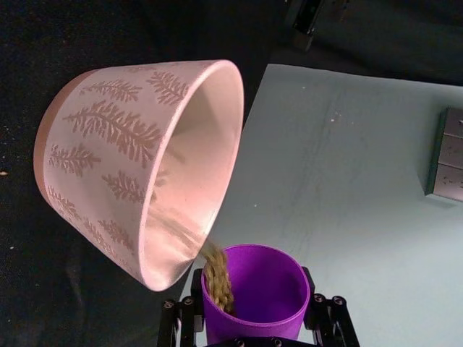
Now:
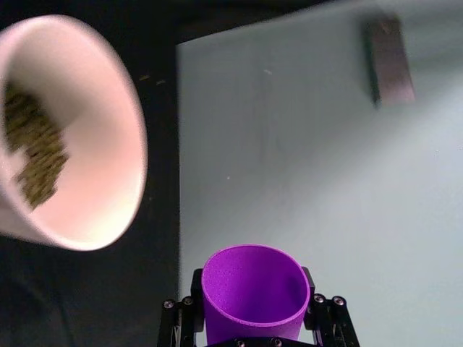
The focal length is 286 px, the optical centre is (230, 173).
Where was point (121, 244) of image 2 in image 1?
hidden
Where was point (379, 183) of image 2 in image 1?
[400, 273]
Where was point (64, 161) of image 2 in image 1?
hidden
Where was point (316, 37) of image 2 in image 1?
[391, 106]
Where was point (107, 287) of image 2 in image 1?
[128, 291]
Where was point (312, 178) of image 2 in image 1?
[335, 240]
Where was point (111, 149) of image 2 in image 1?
[201, 175]
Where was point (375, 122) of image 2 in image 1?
[419, 211]
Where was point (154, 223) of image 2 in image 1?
hidden
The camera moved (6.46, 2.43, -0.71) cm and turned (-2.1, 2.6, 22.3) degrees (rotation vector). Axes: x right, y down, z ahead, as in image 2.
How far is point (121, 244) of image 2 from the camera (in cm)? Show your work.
Same point in image 1: hidden, so can't triangulate
Depth by eye ≈ 33.7 cm
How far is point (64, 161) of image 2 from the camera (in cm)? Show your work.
Same point in image 1: hidden, so can't triangulate
Depth by eye ≈ 22.9 cm
